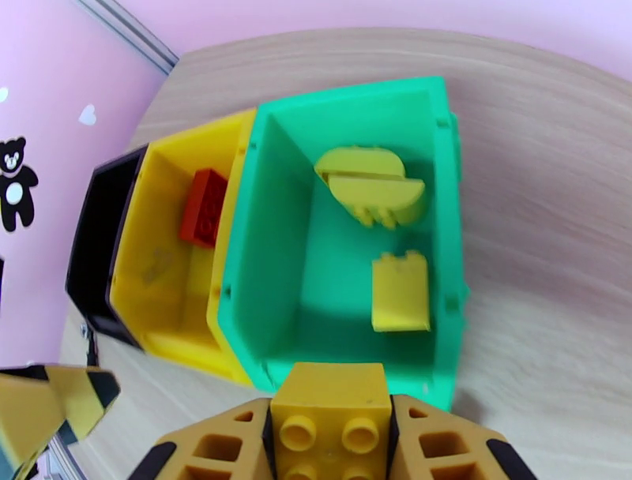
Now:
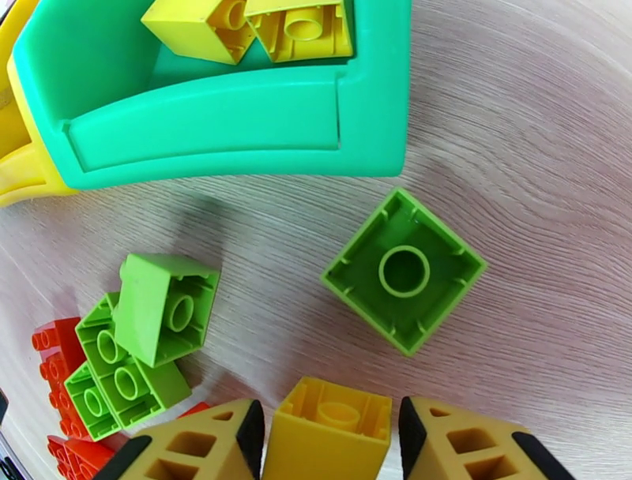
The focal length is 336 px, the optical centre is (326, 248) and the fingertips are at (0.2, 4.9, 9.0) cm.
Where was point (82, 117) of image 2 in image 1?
[272, 362]
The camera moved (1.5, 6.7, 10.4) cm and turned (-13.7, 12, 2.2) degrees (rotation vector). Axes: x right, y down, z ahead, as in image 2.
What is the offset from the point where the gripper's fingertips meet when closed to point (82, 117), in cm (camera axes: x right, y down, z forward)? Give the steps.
Same point in image 1: (272, 362)
Lens distortion: too large to triangulate
Depth by eye ~ 7.7 cm
Right of the camera ~ -7.9 cm
Down from the camera ~ -4.3 cm
Offset = (right, down, depth) - fingertips = (-7.9, -4.3, 7.7) - (0.2, 4.9, 9.0) = (-8.1, -9.2, -1.3) cm
If I closed now, would that point be between the fingertips? no
